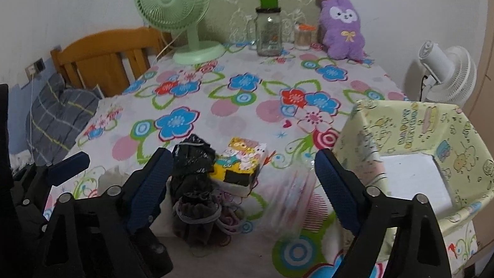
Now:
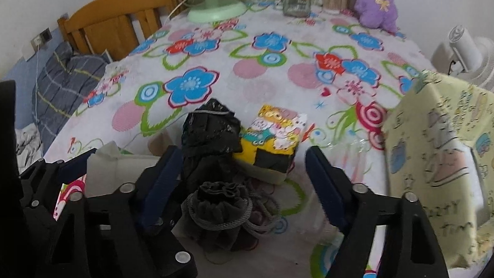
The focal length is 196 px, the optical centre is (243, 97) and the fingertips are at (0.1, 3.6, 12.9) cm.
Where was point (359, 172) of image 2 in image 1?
[308, 186]
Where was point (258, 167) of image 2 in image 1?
[226, 183]
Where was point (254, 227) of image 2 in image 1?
[225, 226]
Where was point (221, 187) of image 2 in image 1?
[198, 194]
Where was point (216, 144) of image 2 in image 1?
[195, 167]
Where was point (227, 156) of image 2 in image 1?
[203, 175]
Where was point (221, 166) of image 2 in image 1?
[199, 182]
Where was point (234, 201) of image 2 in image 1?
[207, 203]
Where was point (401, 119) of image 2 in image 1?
[343, 141]
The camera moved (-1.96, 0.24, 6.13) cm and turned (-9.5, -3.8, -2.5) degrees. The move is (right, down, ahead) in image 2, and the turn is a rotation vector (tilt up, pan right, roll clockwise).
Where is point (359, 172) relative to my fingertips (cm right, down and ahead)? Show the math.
In image 1: (308, 186)
Lens distortion: too large to triangulate
Estimated depth ≈ 14.4 cm
Right of the camera ≈ 10.4 cm
Down from the camera ≈ 6.7 cm
From the fingertips = (right, down, depth) − fingertips = (10.4, 6.7, 14.4) − (0.1, 3.6, 12.9) = (10.3, 3.1, 1.5) cm
Between the fingers? no
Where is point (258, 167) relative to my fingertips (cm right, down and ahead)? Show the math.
In image 1: (226, 183)
Lens distortion: too large to triangulate
Estimated depth ≈ 15.3 cm
Right of the camera ≈ 1.2 cm
Down from the camera ≈ 5.8 cm
From the fingertips = (right, down, depth) − fingertips = (1.2, 5.8, 15.3) − (0.1, 3.6, 12.9) = (1.1, 2.2, 2.4) cm
Between the fingers? no
